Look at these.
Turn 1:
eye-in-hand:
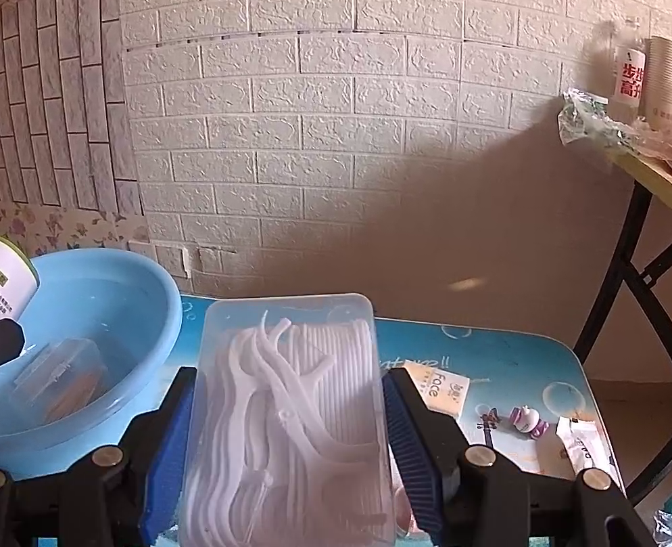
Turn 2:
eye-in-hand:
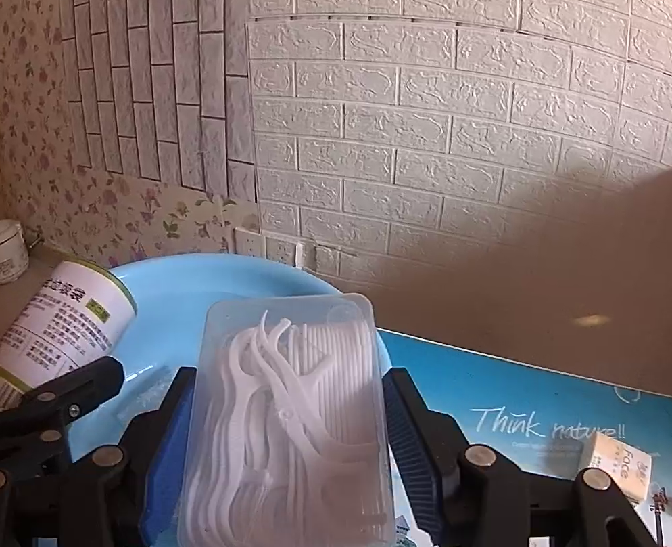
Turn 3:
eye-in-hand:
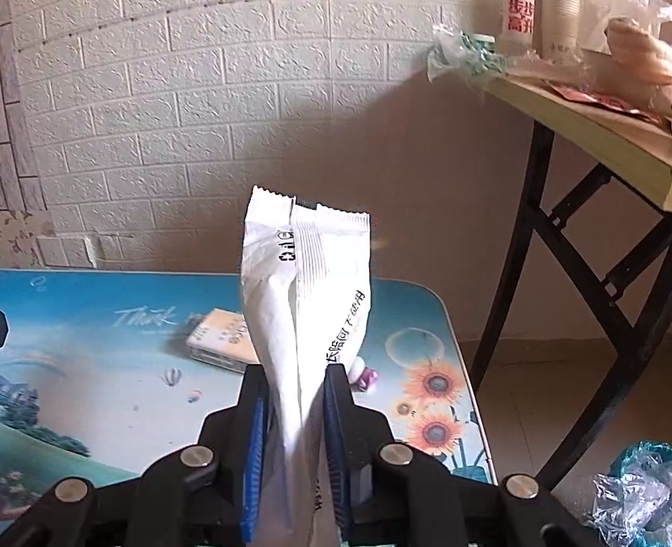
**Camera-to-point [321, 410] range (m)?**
0.107 metres

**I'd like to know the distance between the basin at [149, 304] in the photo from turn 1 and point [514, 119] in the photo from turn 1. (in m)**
0.689 metres

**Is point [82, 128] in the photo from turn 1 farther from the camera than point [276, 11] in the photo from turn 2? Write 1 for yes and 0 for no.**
1

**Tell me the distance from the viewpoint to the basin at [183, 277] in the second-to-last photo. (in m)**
0.313 metres

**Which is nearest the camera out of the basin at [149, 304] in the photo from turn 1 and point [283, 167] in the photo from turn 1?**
The basin at [149, 304] in the photo from turn 1

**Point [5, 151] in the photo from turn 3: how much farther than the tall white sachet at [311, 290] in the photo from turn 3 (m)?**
0.607 metres

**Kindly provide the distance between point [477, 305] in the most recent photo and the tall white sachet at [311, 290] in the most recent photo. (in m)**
0.900 metres

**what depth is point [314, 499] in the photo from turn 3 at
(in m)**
0.095 metres

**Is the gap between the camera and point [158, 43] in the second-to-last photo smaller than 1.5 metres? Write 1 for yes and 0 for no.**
1

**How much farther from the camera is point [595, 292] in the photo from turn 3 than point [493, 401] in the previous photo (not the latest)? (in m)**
0.149 metres

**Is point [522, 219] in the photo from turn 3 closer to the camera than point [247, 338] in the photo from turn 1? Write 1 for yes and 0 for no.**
0

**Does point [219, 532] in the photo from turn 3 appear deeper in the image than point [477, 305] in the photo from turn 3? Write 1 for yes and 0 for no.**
0

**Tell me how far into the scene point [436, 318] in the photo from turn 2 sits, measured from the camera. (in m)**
0.886 metres

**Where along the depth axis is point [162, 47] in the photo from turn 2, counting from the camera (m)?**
0.773 metres

